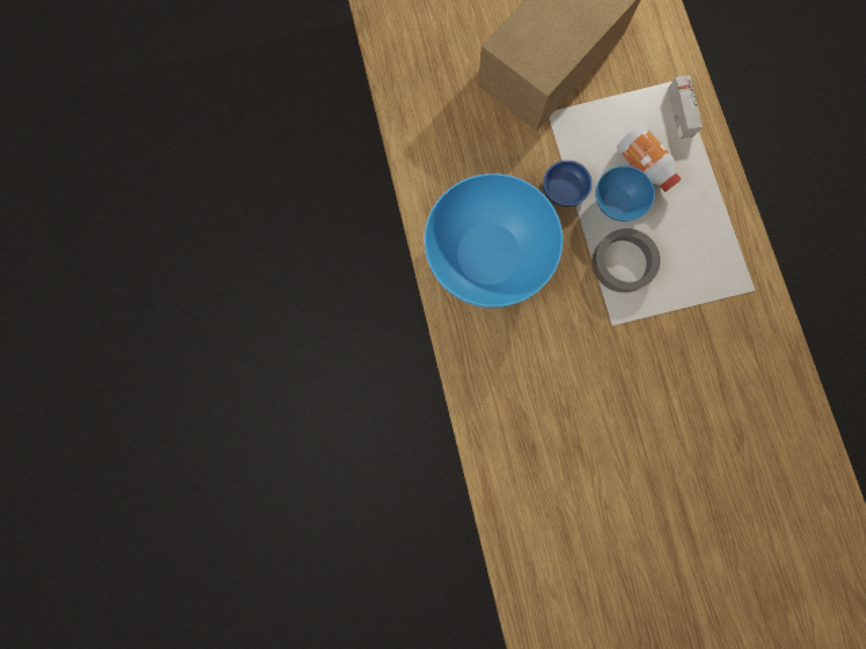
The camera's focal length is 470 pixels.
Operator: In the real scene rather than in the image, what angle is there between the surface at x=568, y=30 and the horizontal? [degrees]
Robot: Approx. 0 deg.
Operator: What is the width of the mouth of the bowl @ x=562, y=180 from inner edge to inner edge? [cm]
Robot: Approx. 7.3 cm.
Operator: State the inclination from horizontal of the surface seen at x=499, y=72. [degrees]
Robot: Approx. 90 deg.
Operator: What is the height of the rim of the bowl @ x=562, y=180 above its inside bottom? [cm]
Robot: Approx. 1.6 cm.
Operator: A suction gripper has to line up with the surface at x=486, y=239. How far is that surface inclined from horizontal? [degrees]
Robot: Approx. 0 deg.
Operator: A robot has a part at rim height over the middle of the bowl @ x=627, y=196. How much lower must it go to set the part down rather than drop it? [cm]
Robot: Approx. 3.4 cm.
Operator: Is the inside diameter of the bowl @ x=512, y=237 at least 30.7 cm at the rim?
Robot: No.
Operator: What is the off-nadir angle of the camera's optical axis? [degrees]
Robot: Approx. 8 deg.
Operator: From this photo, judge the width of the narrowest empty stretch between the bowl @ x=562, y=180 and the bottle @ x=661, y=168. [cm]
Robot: Approx. 6.3 cm.
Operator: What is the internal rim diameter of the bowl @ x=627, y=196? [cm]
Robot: Approx. 8.9 cm.
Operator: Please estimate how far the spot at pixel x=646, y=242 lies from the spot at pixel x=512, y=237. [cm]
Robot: Approx. 21.3 cm.
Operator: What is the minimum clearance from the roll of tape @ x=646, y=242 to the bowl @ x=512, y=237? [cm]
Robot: Approx. 7.8 cm.
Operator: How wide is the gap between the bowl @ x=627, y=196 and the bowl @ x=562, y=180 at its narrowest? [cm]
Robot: Approx. 0.9 cm.
